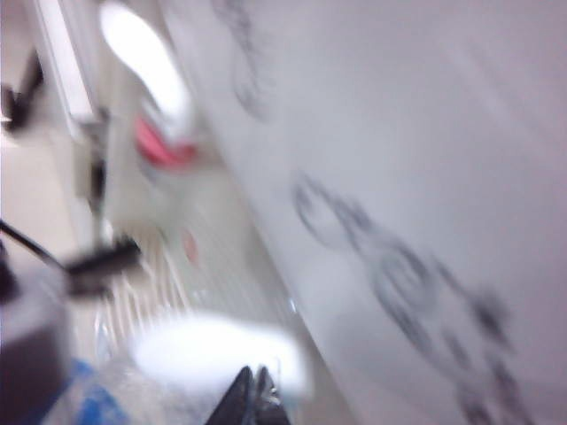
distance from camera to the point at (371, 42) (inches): 2.5
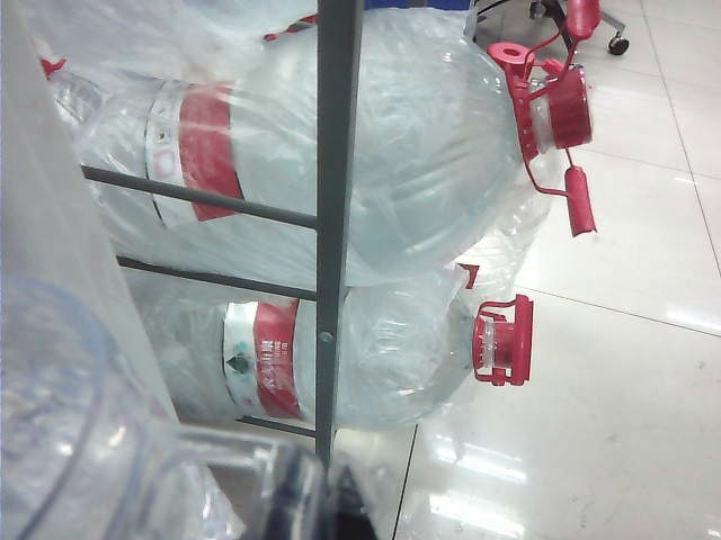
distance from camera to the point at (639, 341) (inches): 39.1
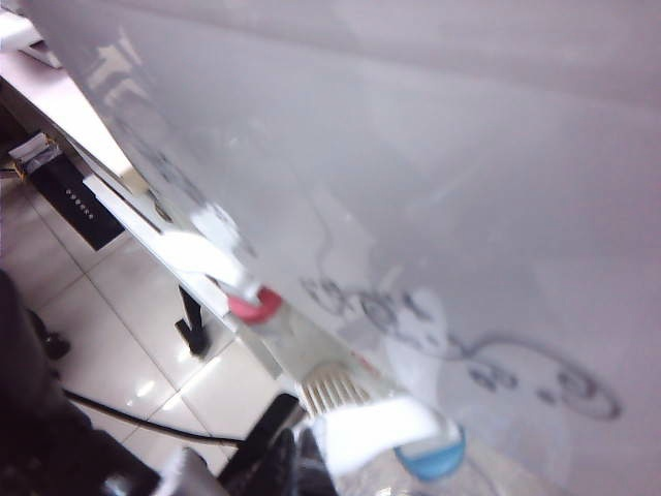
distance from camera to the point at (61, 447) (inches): 7.6
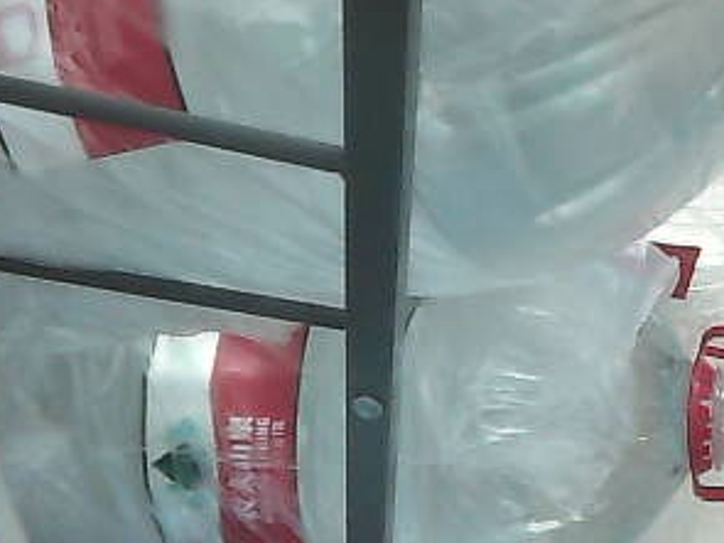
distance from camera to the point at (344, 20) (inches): 12.6
